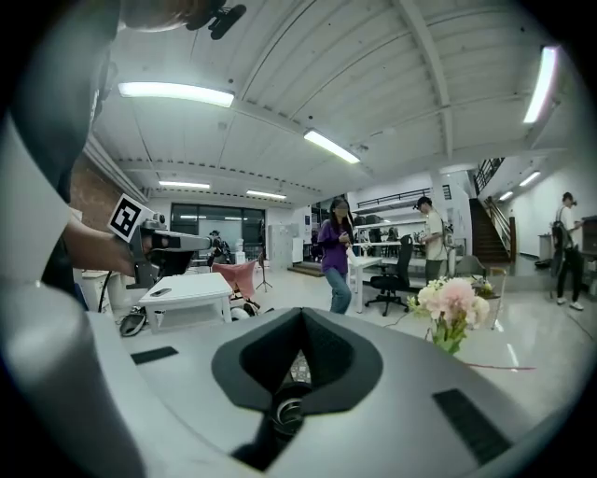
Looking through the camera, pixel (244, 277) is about 195 cm away.
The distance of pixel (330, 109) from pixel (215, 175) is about 277 cm.
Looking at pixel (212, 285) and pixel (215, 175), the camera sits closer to pixel (212, 285).
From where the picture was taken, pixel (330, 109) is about 151 cm away.
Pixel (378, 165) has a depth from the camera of 295 cm.
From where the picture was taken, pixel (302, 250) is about 616 cm away.
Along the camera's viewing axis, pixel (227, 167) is 284 cm out.
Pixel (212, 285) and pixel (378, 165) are 390 cm apart.
